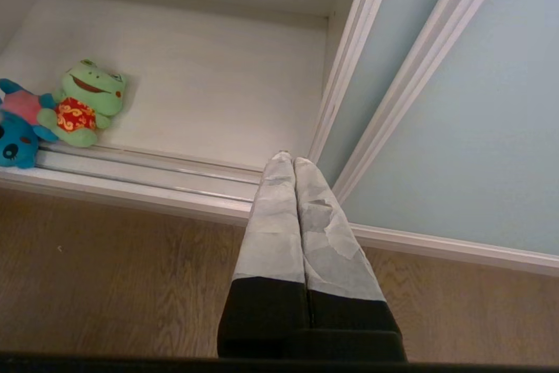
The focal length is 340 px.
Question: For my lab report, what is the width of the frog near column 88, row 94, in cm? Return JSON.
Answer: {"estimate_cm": 12.6}

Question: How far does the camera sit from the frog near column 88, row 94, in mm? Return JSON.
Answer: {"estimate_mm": 710}

